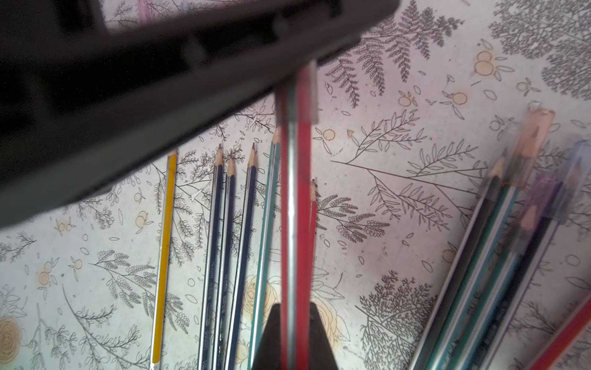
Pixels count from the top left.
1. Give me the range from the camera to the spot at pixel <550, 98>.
Close to 146 millimeters.
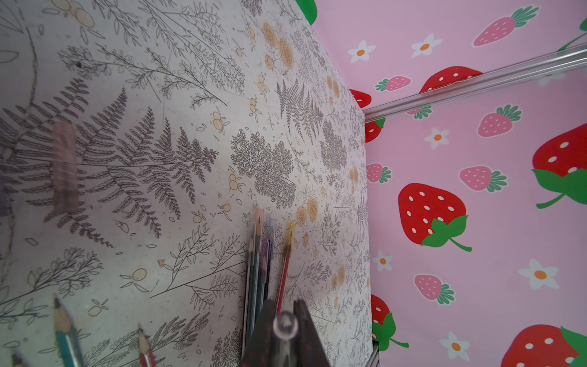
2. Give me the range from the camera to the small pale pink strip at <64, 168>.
Close to 117 millimeters.
